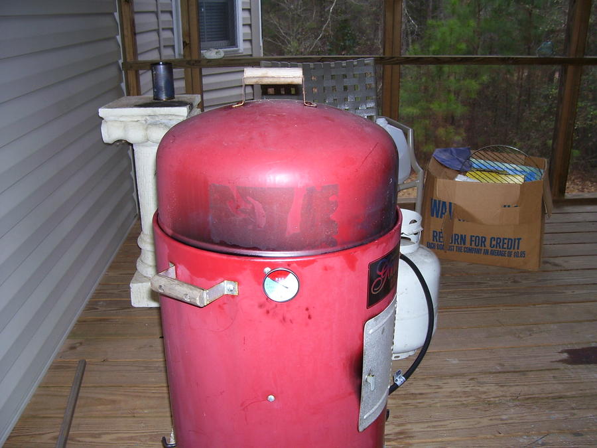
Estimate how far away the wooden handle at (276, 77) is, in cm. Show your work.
Endpoints: (243, 76), (303, 76)
Real size ~ 10.1 cm
Apparent size = 303 - 243 = 60 px
Focal length ~ 590 px
Distance from the camera = focal length * real size / apparent size = 590 * 10.1 / 60 = 99.3 cm
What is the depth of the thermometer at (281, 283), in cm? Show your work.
Endpoints: (262, 285), (299, 285)
Real size ~ 5.5 cm
Apparent size = 299 - 262 = 37 px
Distance from the camera = focal length * real size / apparent size = 590 * 5.5 / 37 = 87.7 cm
